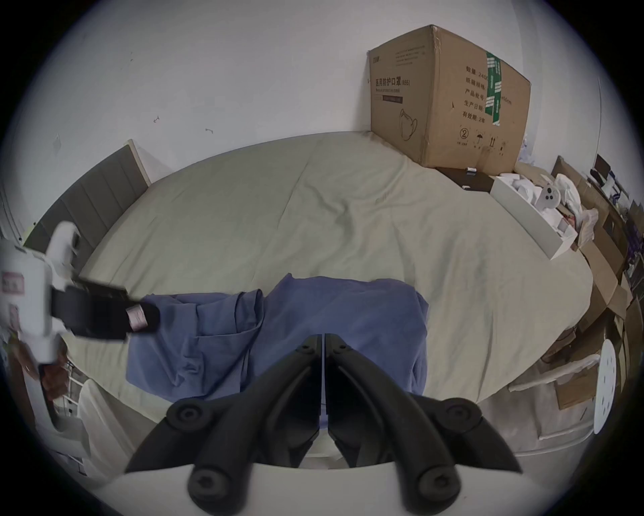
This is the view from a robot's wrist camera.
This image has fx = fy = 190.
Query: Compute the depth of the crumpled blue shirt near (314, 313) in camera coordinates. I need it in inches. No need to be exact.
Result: Roughly 7 inches.
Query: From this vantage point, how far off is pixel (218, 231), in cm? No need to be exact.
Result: Roughly 37 centimeters.
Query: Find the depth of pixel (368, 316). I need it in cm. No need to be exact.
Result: Roughly 17 centimeters.
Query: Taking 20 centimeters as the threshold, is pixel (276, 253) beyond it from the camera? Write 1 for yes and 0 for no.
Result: 1
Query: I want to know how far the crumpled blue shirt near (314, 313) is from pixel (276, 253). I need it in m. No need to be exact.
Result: Roughly 0.15 meters.
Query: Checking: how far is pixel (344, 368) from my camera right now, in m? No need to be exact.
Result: Roughly 0.07 meters.
